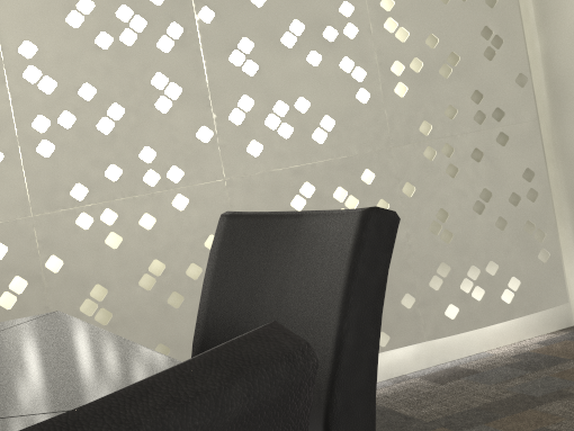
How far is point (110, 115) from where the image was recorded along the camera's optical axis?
2.97 m

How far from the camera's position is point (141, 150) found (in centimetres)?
295

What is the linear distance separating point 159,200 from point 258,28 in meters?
0.63

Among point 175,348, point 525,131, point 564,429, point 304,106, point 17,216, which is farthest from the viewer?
point 525,131

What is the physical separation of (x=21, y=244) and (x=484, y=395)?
4.63ft

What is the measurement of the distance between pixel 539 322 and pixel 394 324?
630 mm

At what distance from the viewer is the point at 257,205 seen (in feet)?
10.1

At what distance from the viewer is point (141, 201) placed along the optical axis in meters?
2.96

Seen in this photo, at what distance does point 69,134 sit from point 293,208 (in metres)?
0.73

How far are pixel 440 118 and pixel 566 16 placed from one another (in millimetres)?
545

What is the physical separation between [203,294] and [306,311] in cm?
28

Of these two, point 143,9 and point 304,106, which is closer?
point 143,9

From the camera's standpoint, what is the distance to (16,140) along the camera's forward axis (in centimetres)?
279

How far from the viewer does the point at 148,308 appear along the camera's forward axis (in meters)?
2.94

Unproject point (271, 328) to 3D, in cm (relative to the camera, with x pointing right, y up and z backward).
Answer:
(-1, -5, -42)

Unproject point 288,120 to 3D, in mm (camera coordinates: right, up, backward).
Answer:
(5, 296, -3123)

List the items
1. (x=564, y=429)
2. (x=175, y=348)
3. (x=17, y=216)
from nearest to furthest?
(x=564, y=429) < (x=17, y=216) < (x=175, y=348)

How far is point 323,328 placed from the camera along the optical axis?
995 millimetres

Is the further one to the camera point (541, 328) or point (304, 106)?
point (541, 328)

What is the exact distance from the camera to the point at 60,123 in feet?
9.55

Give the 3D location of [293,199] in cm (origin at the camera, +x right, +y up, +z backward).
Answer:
(2, 5, -322)

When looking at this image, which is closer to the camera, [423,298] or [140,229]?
[140,229]

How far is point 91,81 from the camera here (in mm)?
2877
